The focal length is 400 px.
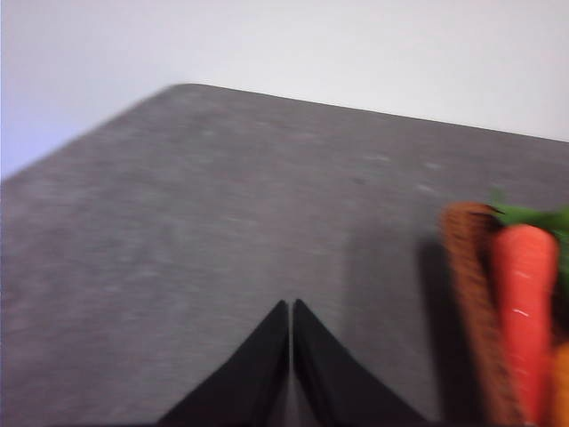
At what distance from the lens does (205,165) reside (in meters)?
0.47

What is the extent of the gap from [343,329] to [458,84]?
0.55 metres

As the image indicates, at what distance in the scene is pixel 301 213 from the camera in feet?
1.34

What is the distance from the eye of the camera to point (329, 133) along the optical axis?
0.61m

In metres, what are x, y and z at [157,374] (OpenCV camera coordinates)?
(-0.081, 0.095, 0.238)

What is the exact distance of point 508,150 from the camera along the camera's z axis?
630 millimetres

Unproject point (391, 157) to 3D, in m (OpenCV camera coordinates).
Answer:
(0.133, -0.078, 0.560)

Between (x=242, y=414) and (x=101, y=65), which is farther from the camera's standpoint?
(x=101, y=65)

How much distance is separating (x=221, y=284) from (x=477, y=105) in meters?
0.58

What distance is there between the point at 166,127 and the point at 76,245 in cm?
26.9

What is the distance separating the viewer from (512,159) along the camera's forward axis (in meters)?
0.60

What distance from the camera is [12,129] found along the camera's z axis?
2.643 feet

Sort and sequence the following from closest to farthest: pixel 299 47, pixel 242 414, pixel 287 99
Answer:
1. pixel 242 414
2. pixel 299 47
3. pixel 287 99

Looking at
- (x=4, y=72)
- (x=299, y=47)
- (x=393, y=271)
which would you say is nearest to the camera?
(x=393, y=271)

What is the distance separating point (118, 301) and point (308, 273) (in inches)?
5.64

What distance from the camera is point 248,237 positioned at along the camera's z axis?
1.192ft

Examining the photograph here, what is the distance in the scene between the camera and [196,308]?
28.6 centimetres

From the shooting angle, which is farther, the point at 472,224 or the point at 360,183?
the point at 360,183

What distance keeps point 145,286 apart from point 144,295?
0.01 m

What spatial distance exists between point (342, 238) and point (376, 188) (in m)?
0.12

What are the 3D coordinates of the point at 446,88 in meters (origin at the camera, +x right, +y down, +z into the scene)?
(0.256, -0.211, 0.688)

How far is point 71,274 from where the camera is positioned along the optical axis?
0.984 feet

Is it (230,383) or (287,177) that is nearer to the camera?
(230,383)
